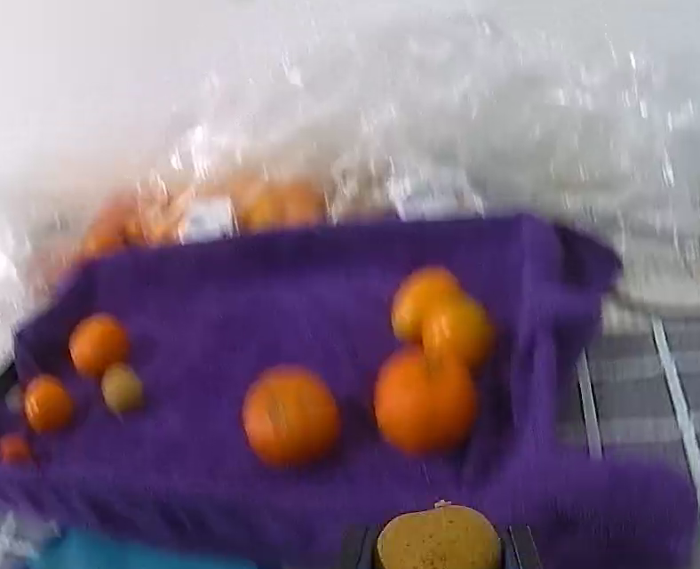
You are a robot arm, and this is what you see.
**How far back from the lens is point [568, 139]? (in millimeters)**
Roughly 365 millimeters.

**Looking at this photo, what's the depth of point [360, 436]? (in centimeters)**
Roughly 23.0 centimeters.

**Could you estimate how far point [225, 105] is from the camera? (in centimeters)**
Roughly 43.3 centimeters.

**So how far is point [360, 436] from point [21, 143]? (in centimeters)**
Roughly 57.6 centimeters.

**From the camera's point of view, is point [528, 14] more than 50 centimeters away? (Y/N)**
N.

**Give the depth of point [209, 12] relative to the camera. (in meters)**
Roughly 0.448 meters.

